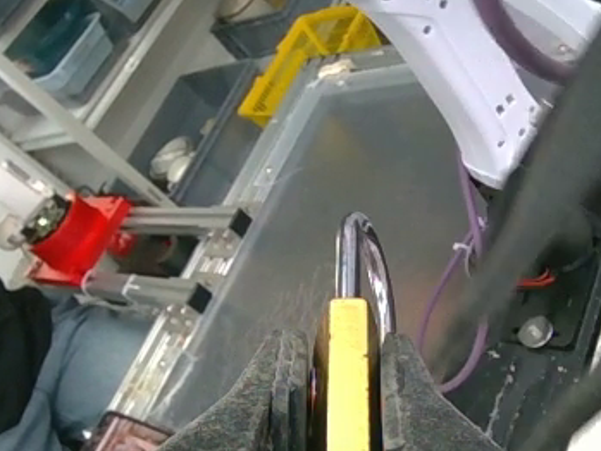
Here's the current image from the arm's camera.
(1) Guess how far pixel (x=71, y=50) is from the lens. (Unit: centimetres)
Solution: 218.1 centimetres
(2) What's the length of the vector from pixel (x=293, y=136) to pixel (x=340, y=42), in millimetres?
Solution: 1557 millimetres
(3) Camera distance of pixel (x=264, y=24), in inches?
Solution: 110.7 inches
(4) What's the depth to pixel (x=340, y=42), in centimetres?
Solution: 253.9 centimetres
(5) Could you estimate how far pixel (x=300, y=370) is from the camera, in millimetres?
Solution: 118 millimetres
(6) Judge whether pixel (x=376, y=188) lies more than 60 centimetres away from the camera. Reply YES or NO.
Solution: YES
